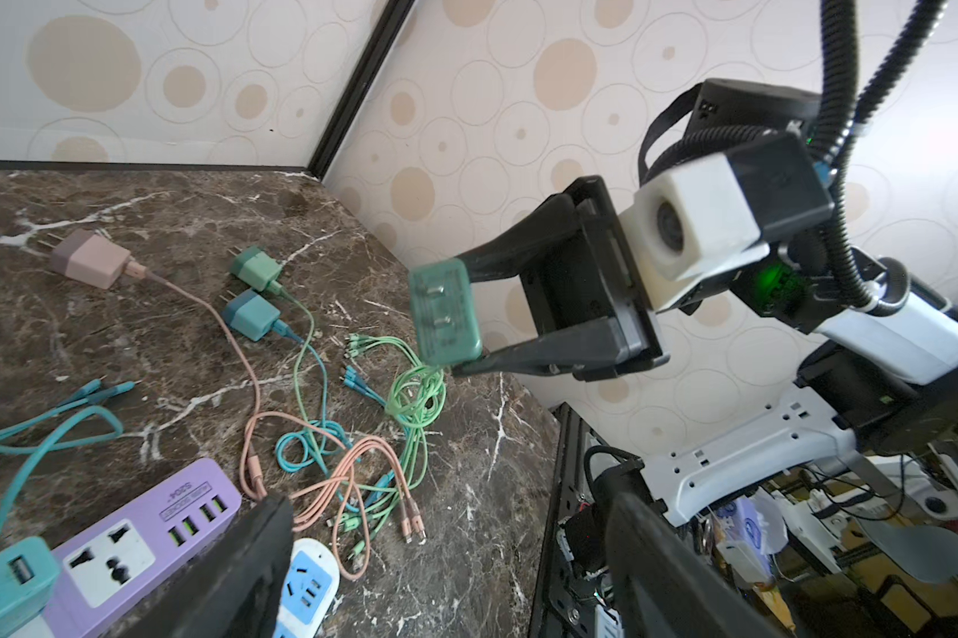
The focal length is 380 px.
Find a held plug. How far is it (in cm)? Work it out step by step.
Location: (443, 313)
Edge pixels: (434, 263), (453, 364)
Size in the image = sqrt((453 - 434)**2 + (364 - 263)**2) = 103 px
Real size ~ 4.4 cm
Depth = focal length * real size / size in the image = 380 * 4.4 / 103 = 16.2 cm
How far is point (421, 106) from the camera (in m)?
0.763
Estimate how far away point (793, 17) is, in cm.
54.3
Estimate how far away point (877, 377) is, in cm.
36.4
